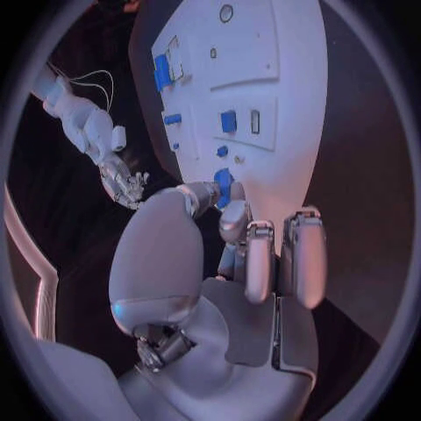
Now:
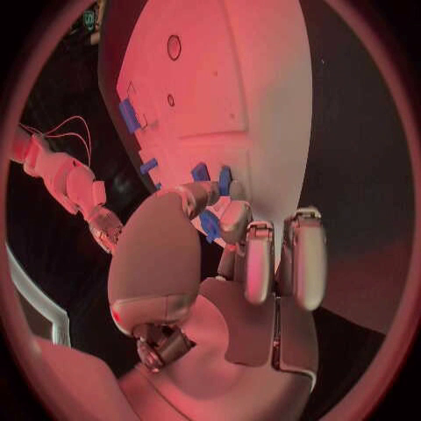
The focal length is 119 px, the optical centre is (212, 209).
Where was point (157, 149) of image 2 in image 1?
[184, 104]
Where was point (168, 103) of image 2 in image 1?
[210, 56]
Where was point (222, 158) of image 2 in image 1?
[252, 105]
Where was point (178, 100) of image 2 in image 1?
[220, 53]
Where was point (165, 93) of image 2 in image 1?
[209, 47]
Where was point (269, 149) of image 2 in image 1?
[296, 98]
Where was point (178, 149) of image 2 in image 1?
[208, 101]
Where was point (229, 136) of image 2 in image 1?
[262, 85]
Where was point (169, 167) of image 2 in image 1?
[193, 123]
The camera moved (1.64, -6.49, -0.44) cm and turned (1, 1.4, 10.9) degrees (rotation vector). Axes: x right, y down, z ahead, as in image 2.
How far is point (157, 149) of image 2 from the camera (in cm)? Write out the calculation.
In image 1: (184, 104)
Lens distortion: too large to triangulate
Estimated depth ≈ 23.3 cm
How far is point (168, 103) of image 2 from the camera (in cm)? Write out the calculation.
In image 1: (210, 56)
Lens distortion: too large to triangulate
Estimated depth ≈ 12.9 cm
